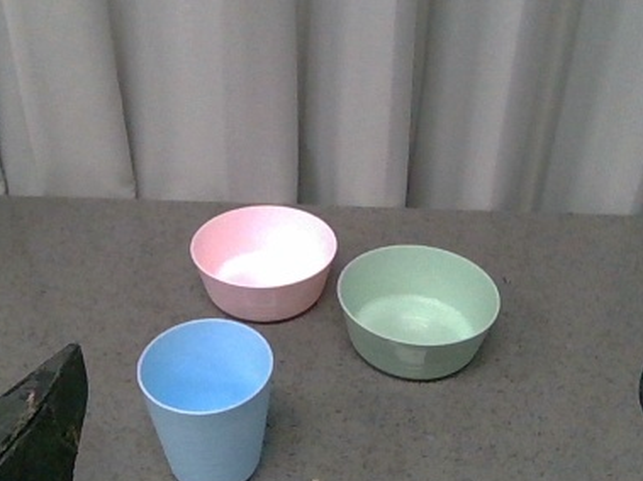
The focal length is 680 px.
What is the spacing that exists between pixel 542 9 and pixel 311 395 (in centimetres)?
40.4

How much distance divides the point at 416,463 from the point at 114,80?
44.6 cm

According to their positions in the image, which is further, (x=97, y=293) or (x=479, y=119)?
(x=479, y=119)

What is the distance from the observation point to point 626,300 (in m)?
0.586

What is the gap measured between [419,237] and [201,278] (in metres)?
0.217

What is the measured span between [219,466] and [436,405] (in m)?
0.165

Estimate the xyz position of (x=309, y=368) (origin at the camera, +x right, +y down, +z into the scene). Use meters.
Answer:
(-0.009, 0.095, 0.507)

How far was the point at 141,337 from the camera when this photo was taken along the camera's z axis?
53.2cm

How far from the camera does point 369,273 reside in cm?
55.3

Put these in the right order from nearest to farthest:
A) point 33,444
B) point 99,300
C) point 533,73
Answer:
point 33,444 < point 99,300 < point 533,73

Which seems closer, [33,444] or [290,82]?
[33,444]

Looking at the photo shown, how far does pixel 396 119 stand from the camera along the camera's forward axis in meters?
0.659

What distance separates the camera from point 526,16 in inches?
23.96

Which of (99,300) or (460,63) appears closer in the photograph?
(99,300)

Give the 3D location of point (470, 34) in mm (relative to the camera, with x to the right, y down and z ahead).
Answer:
(141, -196, 637)

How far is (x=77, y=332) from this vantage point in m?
0.535

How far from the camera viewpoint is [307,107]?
0.678m

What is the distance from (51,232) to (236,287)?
0.810 ft

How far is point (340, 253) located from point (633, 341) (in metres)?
0.256

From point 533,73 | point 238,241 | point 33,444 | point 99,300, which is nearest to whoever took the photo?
point 33,444

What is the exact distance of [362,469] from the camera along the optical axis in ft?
1.417

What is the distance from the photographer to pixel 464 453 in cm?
44.4

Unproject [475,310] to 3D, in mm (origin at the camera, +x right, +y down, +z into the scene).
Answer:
(119, 54, 530)
